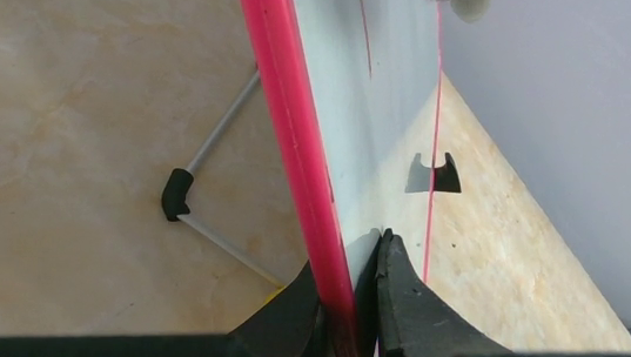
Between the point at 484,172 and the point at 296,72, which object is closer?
the point at 296,72

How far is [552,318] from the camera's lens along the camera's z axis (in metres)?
0.488

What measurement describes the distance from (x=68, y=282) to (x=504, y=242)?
410 mm

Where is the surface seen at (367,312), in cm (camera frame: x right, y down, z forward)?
(1.1, 2.9, 11.0)

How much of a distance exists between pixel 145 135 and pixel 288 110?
192 millimetres

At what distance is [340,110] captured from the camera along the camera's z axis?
94 millimetres

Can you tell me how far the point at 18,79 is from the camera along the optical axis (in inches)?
8.69

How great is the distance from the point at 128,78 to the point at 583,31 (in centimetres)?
52.9

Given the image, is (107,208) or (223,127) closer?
(107,208)

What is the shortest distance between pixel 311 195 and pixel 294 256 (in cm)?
20.3

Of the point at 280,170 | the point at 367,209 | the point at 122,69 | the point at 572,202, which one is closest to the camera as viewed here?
the point at 367,209

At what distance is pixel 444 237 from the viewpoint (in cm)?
41.5

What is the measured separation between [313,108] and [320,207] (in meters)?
0.018

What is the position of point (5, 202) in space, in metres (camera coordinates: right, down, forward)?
(-0.113, 0.009, 0.195)

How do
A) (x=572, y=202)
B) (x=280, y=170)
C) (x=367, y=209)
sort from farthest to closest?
(x=572, y=202)
(x=280, y=170)
(x=367, y=209)

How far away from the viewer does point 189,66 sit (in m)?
0.295

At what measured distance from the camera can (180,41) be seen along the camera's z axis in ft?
0.984

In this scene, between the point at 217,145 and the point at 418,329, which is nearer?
the point at 418,329

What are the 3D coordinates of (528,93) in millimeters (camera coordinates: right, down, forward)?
(272, -109, 630)

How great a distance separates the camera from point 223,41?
0.328 metres

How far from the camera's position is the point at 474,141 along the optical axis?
22.27 inches

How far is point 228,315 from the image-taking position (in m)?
0.236

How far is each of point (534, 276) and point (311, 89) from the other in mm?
498
